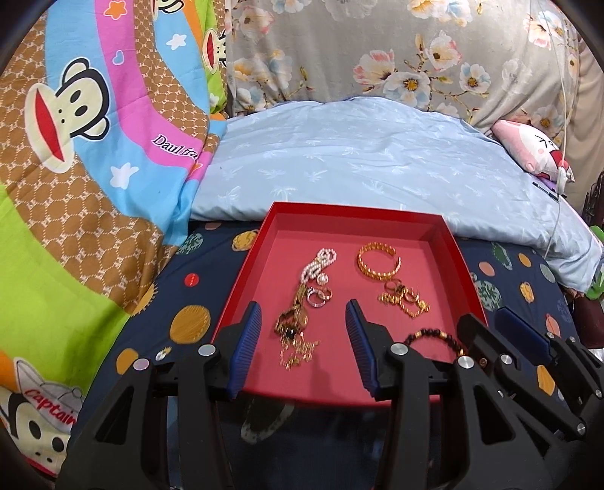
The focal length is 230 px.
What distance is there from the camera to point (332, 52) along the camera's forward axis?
704mm

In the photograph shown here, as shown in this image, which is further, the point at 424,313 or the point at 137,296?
the point at 137,296

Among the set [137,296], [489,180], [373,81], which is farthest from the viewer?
[373,81]

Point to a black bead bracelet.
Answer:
(435, 334)

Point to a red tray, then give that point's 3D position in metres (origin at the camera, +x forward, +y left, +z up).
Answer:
[355, 209], at (0.300, -0.070, 0.047)

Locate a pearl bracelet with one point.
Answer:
(319, 263)

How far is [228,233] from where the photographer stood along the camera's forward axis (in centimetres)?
34.5

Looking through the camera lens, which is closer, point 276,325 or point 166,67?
point 276,325

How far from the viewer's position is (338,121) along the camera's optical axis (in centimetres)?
71.9

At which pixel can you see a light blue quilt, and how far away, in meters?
(370,162), 0.441 meters

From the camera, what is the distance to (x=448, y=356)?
7.10 inches

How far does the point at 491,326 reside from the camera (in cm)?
19.6

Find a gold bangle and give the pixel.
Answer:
(378, 260)

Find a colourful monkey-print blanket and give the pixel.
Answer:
(76,151)

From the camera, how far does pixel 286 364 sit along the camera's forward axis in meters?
0.194

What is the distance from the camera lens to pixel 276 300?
249 mm

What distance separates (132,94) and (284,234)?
0.461m

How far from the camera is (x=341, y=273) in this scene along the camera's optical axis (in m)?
0.277

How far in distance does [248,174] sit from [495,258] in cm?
45.1

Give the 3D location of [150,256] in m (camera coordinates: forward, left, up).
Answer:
(0.269, 0.208, -0.015)

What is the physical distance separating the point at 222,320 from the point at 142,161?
1.162 ft

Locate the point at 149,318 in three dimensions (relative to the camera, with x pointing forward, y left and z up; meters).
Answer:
(0.227, 0.185, -0.089)

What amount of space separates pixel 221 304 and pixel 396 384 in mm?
222
